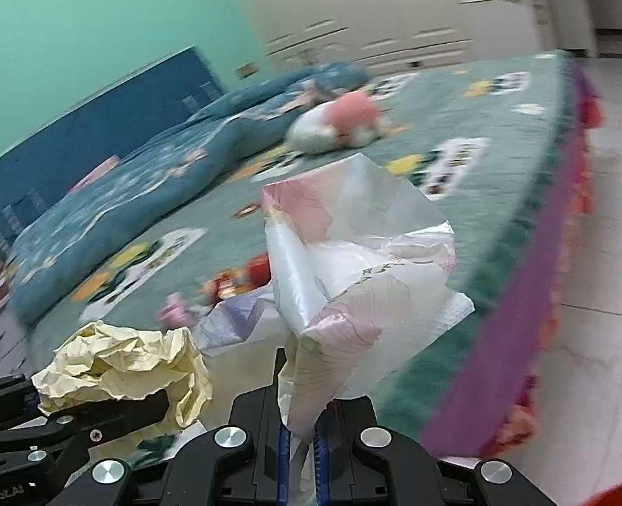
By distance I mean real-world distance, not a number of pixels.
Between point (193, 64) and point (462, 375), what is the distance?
2682 millimetres

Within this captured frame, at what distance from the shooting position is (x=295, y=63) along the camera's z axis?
280.5cm

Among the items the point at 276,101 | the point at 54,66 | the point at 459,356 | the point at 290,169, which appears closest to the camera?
the point at 459,356

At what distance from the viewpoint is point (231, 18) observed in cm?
261.8

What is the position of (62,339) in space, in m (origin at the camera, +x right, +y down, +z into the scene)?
(-0.546, 0.188, 0.724)

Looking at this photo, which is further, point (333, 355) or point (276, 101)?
point (276, 101)

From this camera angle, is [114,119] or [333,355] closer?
[333,355]

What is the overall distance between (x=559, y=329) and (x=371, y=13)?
85.77 inches

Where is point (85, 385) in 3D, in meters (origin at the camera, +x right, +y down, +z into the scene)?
(-0.089, 0.052, 0.130)

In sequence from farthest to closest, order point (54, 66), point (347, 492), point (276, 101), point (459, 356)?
1. point (54, 66)
2. point (276, 101)
3. point (459, 356)
4. point (347, 492)

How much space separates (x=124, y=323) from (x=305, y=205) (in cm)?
64.0

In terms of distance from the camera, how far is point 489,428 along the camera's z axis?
42.4cm

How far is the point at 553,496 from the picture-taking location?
0.556 metres

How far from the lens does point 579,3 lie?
89.47 inches

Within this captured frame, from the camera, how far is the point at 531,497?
0.057 metres

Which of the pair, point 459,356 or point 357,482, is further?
point 459,356

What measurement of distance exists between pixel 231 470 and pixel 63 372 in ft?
0.342

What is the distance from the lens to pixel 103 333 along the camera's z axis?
15.0 cm

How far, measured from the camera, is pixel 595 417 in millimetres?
639

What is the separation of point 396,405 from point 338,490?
25.8cm

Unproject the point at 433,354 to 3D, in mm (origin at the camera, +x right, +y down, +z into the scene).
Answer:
(113, 92, 338)

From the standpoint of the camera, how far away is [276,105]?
1.373 meters

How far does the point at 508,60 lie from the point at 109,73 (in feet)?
7.298
